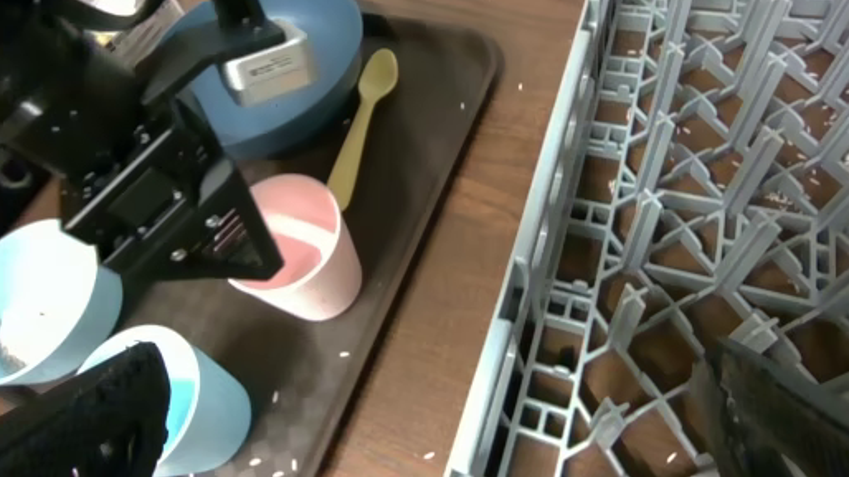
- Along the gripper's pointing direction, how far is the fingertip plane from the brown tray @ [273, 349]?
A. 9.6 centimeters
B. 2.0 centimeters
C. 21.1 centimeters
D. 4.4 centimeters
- C
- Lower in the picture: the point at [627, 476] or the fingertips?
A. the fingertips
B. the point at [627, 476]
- B
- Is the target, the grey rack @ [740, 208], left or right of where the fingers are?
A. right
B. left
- A
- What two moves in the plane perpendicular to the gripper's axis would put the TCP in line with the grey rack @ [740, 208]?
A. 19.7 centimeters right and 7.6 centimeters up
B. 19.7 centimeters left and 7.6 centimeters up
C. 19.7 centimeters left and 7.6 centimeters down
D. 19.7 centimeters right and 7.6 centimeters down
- D
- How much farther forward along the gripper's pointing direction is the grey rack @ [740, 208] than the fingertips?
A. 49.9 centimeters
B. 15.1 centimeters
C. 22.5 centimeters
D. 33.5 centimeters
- C
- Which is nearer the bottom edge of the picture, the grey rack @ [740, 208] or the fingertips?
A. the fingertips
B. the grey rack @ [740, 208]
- A
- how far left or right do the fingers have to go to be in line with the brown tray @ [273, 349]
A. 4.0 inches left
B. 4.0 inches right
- A
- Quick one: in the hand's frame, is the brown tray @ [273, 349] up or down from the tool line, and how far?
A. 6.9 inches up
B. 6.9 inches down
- B
